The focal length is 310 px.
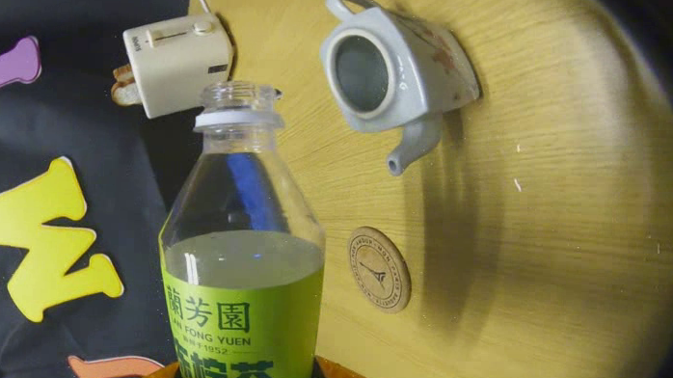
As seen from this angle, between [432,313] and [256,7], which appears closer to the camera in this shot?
[432,313]

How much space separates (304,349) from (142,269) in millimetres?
542

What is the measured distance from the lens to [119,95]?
14.88 inches

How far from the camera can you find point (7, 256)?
337 millimetres

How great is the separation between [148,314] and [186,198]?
591mm

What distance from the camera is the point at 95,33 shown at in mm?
442

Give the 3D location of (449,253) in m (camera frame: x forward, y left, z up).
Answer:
(0.227, -0.091, -0.051)

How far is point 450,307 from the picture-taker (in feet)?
0.774

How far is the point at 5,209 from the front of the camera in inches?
13.46

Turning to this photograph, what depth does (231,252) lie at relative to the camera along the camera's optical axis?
0.269 ft

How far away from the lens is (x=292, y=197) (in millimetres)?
100

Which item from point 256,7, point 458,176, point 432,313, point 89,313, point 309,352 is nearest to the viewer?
point 309,352

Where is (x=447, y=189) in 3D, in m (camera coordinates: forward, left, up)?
(0.215, -0.082, 0.002)

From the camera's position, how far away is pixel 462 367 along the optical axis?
0.229 metres

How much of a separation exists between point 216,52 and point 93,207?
1.305ft

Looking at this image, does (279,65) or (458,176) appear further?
(279,65)

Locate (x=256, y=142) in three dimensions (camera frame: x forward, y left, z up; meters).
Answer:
(0.098, 0.025, 0.018)

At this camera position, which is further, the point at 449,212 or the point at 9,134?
the point at 9,134

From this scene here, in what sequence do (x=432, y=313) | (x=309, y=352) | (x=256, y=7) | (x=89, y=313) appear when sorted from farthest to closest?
(x=89, y=313) > (x=256, y=7) > (x=432, y=313) > (x=309, y=352)

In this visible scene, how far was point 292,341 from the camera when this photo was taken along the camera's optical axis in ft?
0.294

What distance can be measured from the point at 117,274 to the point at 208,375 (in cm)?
54.8

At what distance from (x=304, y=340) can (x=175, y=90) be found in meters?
0.433

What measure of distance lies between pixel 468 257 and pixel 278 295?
17.3 cm
